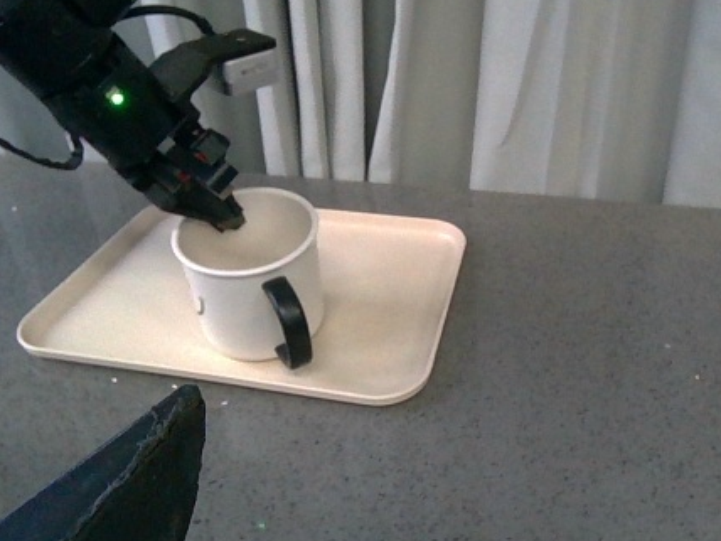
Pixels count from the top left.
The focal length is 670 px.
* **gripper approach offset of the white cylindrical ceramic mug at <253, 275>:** 11.1 in
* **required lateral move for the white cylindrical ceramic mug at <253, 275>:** left
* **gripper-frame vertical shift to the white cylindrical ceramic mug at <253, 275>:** 5.9 in down
